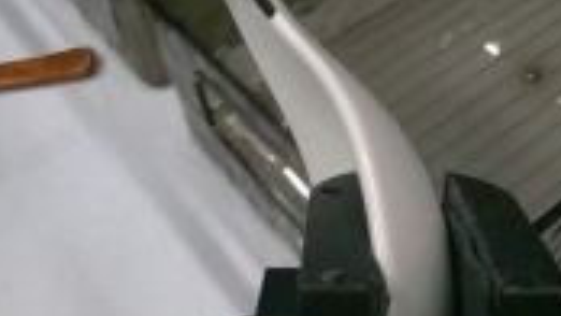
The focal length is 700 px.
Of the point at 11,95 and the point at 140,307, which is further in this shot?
the point at 11,95

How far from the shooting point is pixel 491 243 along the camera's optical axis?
79mm

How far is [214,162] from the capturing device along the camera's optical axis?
28.6cm

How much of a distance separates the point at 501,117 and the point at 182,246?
13.7 centimetres

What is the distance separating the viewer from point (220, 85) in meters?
0.22

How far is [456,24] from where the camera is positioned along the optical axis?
31.7 centimetres

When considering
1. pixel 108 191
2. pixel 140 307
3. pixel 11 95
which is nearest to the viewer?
pixel 140 307

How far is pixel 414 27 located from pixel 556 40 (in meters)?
0.06

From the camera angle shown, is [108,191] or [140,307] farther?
[108,191]

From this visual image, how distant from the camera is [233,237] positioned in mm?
263

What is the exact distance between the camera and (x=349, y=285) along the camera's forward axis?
7.2cm

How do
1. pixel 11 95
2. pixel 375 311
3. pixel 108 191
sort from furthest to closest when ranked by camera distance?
1. pixel 11 95
2. pixel 108 191
3. pixel 375 311

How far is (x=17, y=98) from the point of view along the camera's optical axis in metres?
0.32

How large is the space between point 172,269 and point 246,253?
0.03m

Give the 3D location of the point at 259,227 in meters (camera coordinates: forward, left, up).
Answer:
(0.264, 0.007, -0.026)

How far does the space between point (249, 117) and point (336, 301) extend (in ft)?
0.47

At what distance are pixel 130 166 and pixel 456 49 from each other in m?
0.15

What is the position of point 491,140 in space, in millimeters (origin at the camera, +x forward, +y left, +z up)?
(274, -85, 7)

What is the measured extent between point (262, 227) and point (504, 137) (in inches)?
4.03

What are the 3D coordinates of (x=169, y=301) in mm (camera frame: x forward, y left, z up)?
(251, 39, -51)

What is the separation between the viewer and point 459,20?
1.043ft

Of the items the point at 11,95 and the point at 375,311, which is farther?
the point at 11,95

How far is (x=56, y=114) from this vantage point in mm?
314
